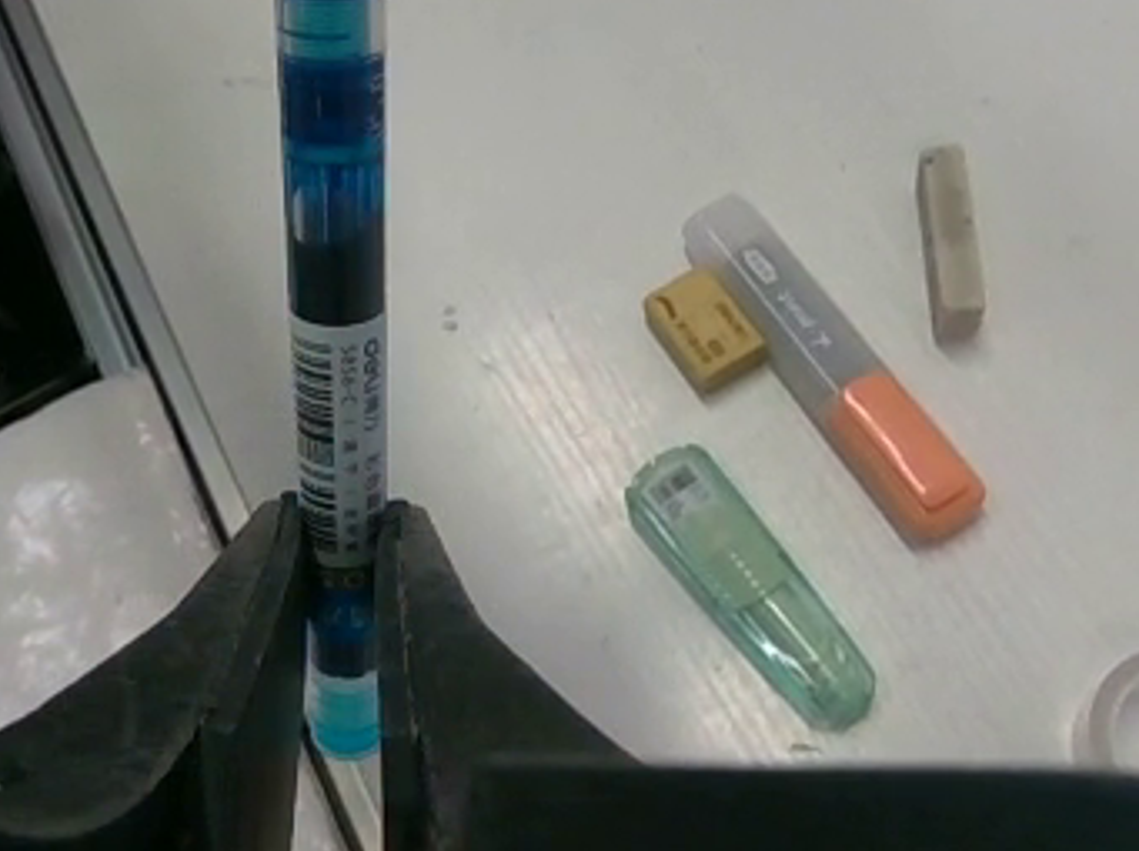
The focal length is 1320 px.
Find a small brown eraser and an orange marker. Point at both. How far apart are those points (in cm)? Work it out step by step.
Small brown eraser: at (693, 318), depth ≈ 38.4 cm
Orange marker: at (880, 428), depth ≈ 35.3 cm
Offset in the image plane ≈ 5.4 cm
Depth offset = 38.4 - 35.3 = 3.1 cm
Straight-line distance = √(offset in the image plane² + depth offset²) = √(5.4² + 3.1²) = 6.2 cm
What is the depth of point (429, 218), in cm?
43.5
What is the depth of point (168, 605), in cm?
39.1
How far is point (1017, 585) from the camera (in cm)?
34.4
